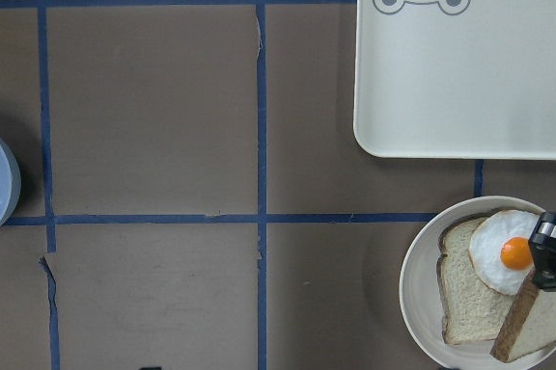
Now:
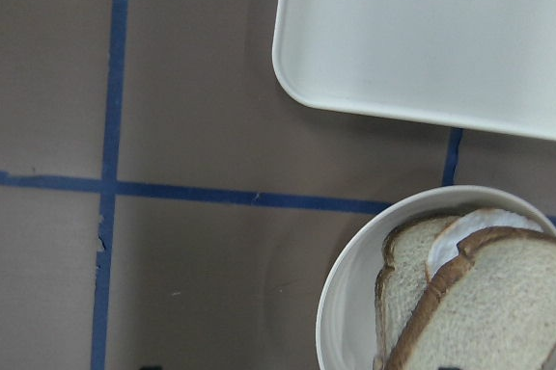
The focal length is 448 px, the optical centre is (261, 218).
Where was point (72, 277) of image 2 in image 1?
[243, 275]
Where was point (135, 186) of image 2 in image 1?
[277, 216]
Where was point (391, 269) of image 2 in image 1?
[445, 256]
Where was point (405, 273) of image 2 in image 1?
[455, 257]
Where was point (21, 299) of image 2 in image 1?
[214, 291]
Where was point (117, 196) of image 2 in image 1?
[267, 223]
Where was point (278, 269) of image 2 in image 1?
[370, 262]
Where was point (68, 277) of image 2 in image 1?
[240, 275]
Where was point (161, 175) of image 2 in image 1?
[292, 209]
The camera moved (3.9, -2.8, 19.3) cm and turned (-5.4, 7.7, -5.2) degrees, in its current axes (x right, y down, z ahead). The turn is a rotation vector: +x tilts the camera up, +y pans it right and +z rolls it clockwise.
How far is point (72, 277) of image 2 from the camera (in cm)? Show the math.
In image 1: (243, 275)
Lens distortion: small
With the camera's turn undone = (243, 275) rotated by (5.4, -7.7, 5.2) degrees = (179, 228)
Disparity in x = 179 − 72 = 107 px
Pixels from centre = 179 − 261 = -82 px
Depth = (focal length × move right − pixels from centre × move ahead) ÷ disparity = (448 × 3.9 − (-82) × 19.3) ÷ 107 = (1747.2 − (-1582.6)) ÷ 107 = 3329.8 ÷ 107 = 31.1 cm
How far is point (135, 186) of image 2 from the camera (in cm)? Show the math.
In image 1: (277, 216)
Lens distortion: small
With the camera's turn undone = (277, 216) rotated by (5.4, -7.7, 5.2) degrees = (219, 172)
Disparity in x = 219 − 135 = 84 px
Pixels from centre = 219 − 261 = -42 px
Depth = (focal length × move right − pixels from centre × move ahead) ÷ disparity = (448 × 3.9 − (-42) × 19.3) ÷ 84 = (1747.2 − (-810.6)) ÷ 84 = 2557.8 ÷ 84 = 30.5 cm
